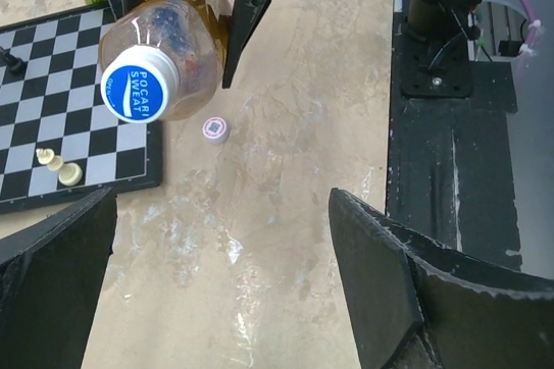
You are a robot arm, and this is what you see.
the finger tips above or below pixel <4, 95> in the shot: Below
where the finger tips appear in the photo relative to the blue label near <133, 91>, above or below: Below
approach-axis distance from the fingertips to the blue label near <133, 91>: 4.3 centimetres
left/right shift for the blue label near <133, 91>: Left by 3.7 centimetres
